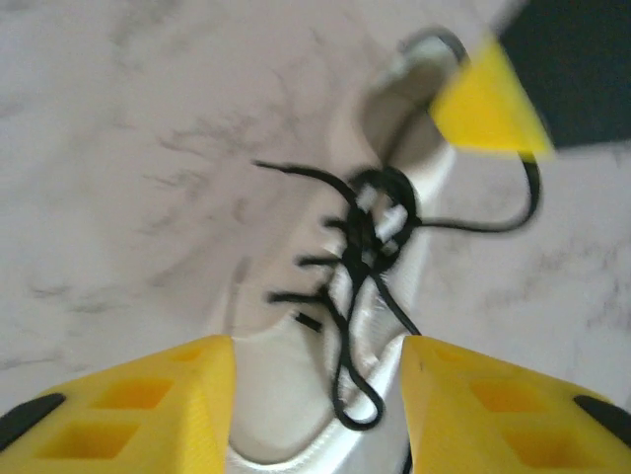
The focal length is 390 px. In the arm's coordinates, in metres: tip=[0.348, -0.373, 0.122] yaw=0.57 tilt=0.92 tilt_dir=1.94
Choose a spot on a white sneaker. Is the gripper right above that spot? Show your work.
White sneaker: at (294, 365)
Where the gripper would land: (278, 367)
Offset right in the image ≈ 0.006 m
Offset up in the image ≈ 0.001 m
Image right, in the arm's axes = (cos(yaw), sin(yaw)) = (cos(0.57), sin(0.57)) = (0.842, 0.540)
Image up, in the arm's axes = (-sin(yaw), cos(yaw)) = (-0.540, 0.842)
Move = offset right × image right + offset up × image up = 0.006 × (0.842, 0.540) + 0.001 × (-0.540, 0.842) = (0.005, 0.004) m
New position = tip + move = (0.348, -0.373) + (0.005, 0.004) = (0.353, -0.369) m
Distance to move = √(0.005² + 0.004²) = 0.006 m
Lined up (within 0.02 m)? 0.006 < 0.02, so yes
